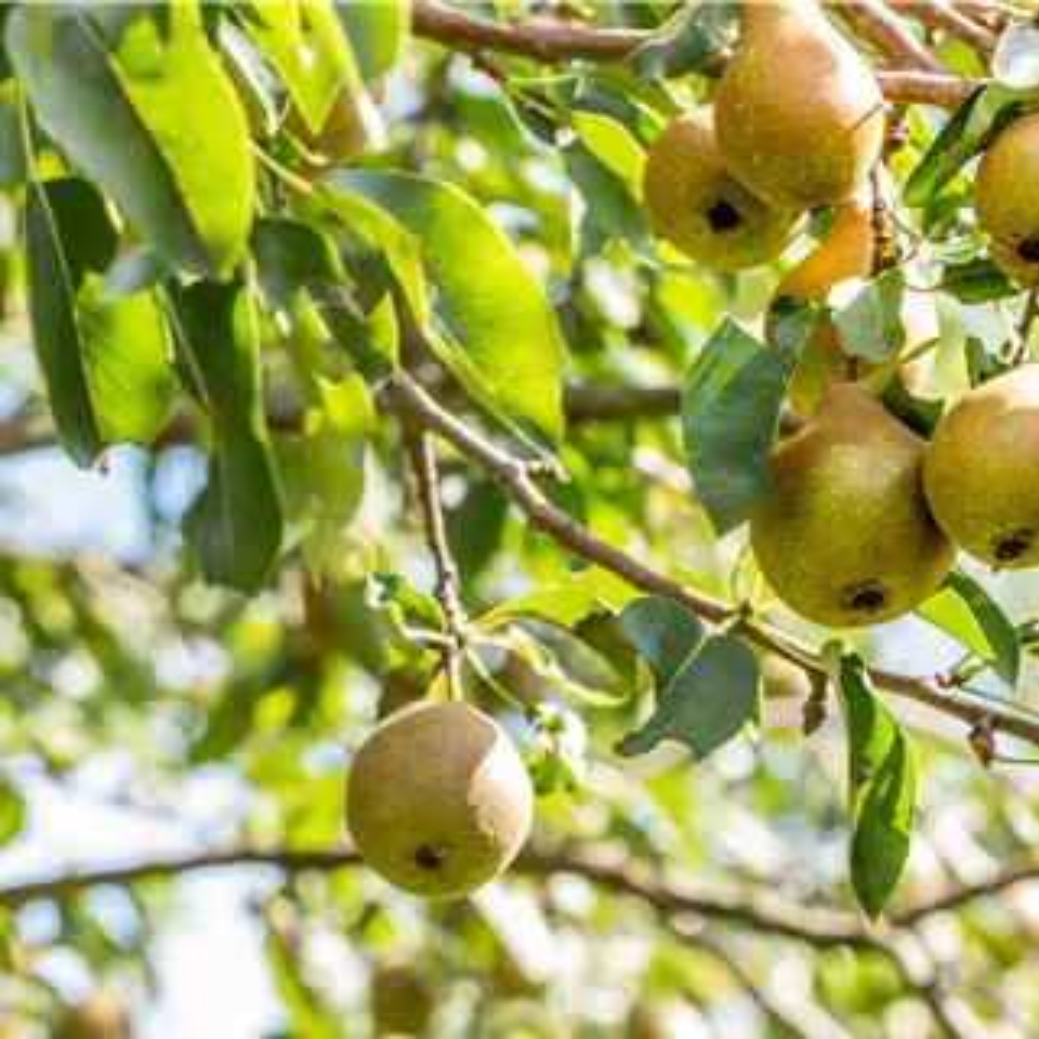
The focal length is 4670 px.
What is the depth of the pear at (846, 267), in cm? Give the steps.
Edges: (866, 189), (799, 413)
True size ≈ 6.8 cm
Apparent size = √((866 - 799)² + (413 - 189)²) = 234 px
Depth = focal length · true size / apparent size = 4670 · 6.8 / 234 = 135.7 cm
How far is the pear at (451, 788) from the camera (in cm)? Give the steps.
Edges: (439, 701), (439, 900)
True size ≈ 6.0 cm
Apparent size = 900 - 701 = 199 px
Depth = focal length · true size / apparent size = 4670 · 6.0 / 199 = 140.8 cm
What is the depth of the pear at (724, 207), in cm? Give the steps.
Edges: (660, 131), (769, 262)
True size ≈ 4.9 cm
Apparent size = √((769 - 660)² + (262 - 131)²) = 170 px
Depth = focal length · true size / apparent size = 4670 · 4.9 / 170 = 134.6 cm
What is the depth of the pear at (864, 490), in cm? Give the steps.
Edges: (847, 381), (847, 629)
True size ≈ 6.6 cm
Apparent size = 629 - 381 = 248 px
Depth = focal length · true size / apparent size = 4670 · 6.6 / 248 = 124.3 cm
